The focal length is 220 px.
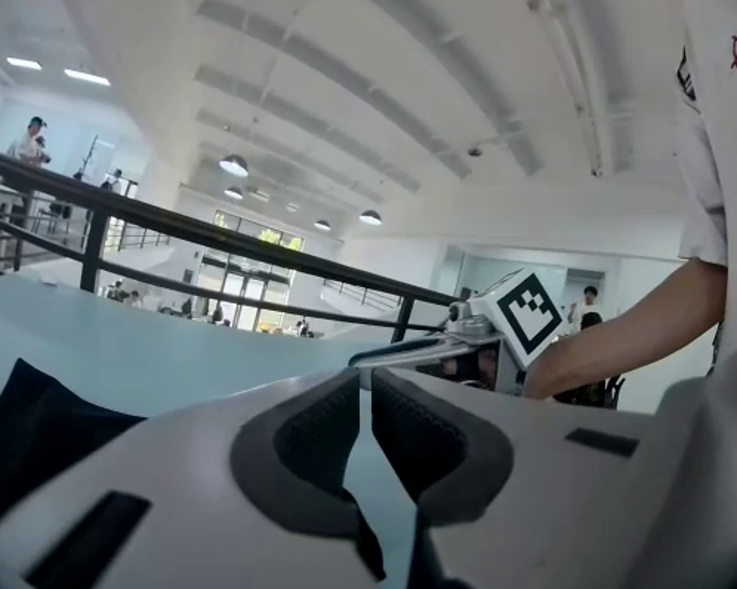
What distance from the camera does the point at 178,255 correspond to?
554.7 centimetres

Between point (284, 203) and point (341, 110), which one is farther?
point (284, 203)

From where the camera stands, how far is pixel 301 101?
311.9 centimetres

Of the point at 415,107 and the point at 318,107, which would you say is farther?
the point at 318,107

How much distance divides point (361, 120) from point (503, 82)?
256.0cm

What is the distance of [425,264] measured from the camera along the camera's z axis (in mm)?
5370

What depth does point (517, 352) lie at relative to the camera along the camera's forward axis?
0.17 metres

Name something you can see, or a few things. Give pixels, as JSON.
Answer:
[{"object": "bag", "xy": [14, 438]}]

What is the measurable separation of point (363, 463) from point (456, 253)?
633.7 cm

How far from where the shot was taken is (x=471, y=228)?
14.814 feet

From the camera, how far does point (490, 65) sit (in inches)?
64.53

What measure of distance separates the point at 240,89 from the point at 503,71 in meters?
4.39

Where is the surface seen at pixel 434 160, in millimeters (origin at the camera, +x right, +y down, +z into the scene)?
(1438, -2824, 4140)

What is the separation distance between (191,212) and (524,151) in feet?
26.75

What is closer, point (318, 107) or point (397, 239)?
point (318, 107)

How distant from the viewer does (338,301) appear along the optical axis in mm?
7149

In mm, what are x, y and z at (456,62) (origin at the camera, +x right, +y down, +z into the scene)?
(1079, -2666, 1687)

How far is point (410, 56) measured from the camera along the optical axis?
1.87 m
